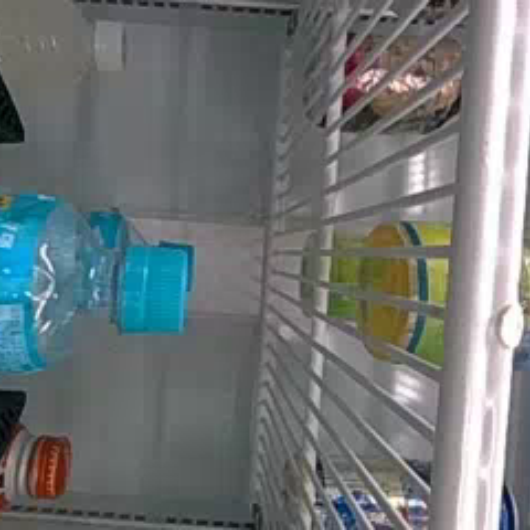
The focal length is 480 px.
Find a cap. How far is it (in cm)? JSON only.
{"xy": [153, 281], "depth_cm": 16.3}
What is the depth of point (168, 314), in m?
0.164
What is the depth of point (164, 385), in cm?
45.8
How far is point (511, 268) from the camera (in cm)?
11.0
